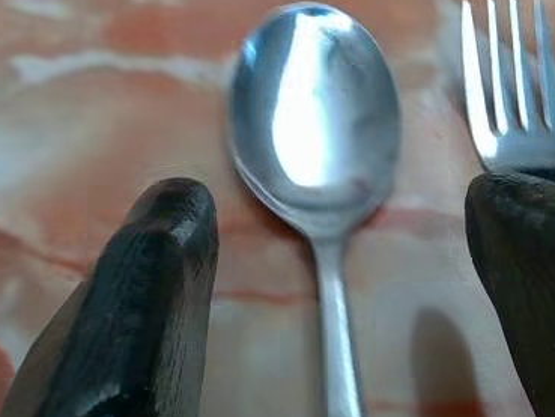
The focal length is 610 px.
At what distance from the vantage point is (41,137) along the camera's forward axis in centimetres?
16.0

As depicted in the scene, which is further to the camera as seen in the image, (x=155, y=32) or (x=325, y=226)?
(x=155, y=32)

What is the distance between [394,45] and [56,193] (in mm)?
101

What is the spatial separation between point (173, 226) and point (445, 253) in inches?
2.96

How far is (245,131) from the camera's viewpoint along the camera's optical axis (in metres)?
0.143

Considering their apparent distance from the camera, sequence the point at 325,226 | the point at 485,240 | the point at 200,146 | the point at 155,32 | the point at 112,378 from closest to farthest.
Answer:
the point at 112,378, the point at 485,240, the point at 325,226, the point at 200,146, the point at 155,32

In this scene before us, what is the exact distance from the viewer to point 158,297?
6.8 cm

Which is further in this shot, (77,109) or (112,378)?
(77,109)

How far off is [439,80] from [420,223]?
47mm

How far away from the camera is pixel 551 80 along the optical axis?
0.529 feet

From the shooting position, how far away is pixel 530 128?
15.2 cm

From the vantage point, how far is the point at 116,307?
6.6 cm

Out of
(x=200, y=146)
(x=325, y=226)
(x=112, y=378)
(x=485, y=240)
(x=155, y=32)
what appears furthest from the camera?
(x=155, y=32)

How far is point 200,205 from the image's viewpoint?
0.097m

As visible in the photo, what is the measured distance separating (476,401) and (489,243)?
0.113 ft

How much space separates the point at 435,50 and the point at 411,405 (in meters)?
0.100

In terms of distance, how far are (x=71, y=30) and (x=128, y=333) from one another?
147mm

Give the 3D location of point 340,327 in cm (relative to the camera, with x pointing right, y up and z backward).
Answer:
(1.3, -2.4, -12.4)

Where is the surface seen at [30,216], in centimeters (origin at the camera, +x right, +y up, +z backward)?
(-5.9, -0.2, -14.6)

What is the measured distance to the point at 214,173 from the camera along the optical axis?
15.0 cm

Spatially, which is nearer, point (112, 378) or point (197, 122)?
point (112, 378)

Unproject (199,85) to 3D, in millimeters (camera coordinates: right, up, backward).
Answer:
(-22, 34, -168)

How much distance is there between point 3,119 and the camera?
0.538 ft
